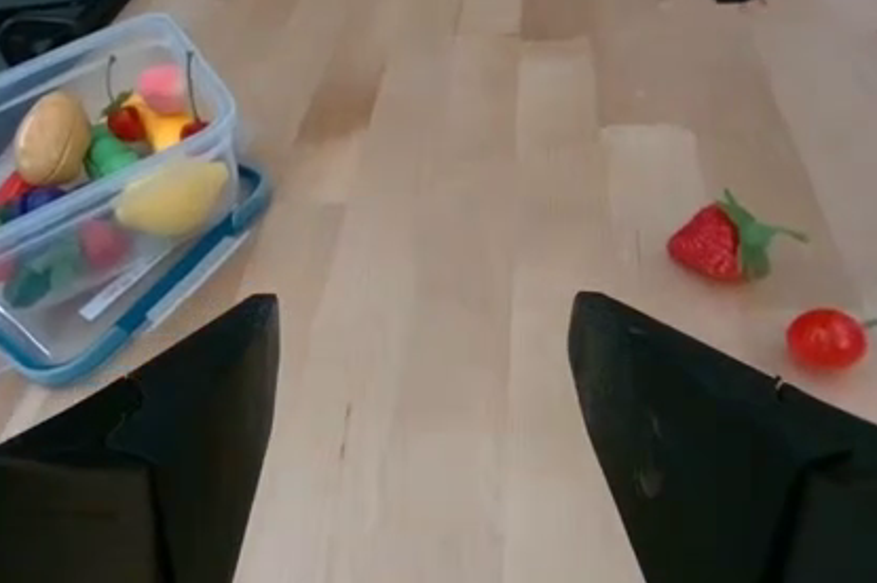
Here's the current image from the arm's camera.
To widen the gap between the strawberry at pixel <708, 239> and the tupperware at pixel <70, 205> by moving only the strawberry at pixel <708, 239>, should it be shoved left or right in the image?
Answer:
right
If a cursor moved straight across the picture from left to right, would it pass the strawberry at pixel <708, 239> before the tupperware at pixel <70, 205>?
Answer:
no
